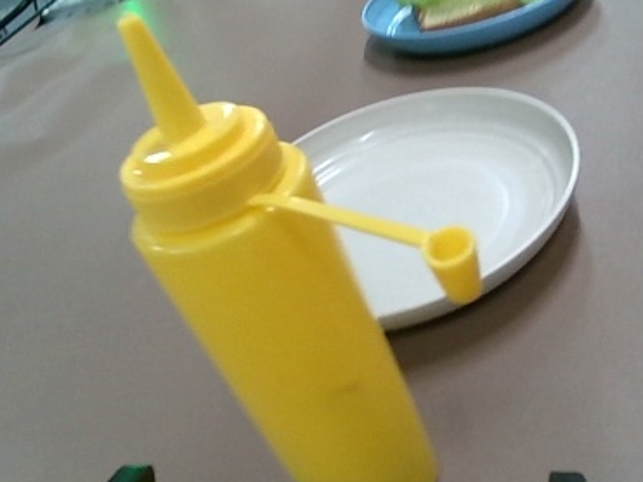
### Work out how far point x=555, y=45 is from the camera's viewpoint.
(1) 23.7 centimeters (2) 46.9 centimeters
(2)

### Work out how far point x=396, y=139 is from the camera's viewpoint.
(1) 42.4 centimeters (2) 19.2 centimeters (3) 28.5 centimeters (4) 63.0 centimeters
(1)

### Work out how far point x=491, y=479 is from the camera's viewpoint.
(1) 39.5 centimeters (2) 23.0 centimeters
(2)

### Work out how far point x=47, y=26 is from the camera's viewpoint.
(1) 69.8 centimeters (2) 108.4 centimeters (3) 168.3 centimeters (4) 261.4 centimeters
(2)

